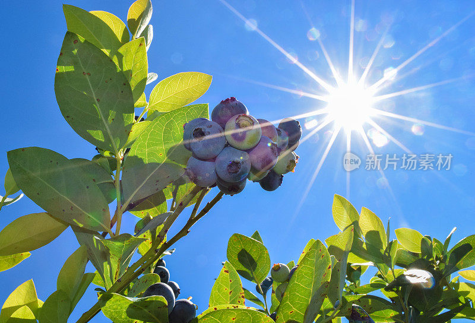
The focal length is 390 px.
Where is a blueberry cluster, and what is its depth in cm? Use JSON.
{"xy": [240, 148], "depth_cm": 14.8}
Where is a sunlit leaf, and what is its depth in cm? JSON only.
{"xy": [179, 91], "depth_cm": 18.6}
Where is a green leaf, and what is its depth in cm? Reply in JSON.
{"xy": [94, 94], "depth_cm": 15.0}
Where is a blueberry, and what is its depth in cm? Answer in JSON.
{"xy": [207, 140], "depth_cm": 14.3}
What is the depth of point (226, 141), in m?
0.153
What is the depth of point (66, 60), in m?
0.144
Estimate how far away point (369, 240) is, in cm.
20.7
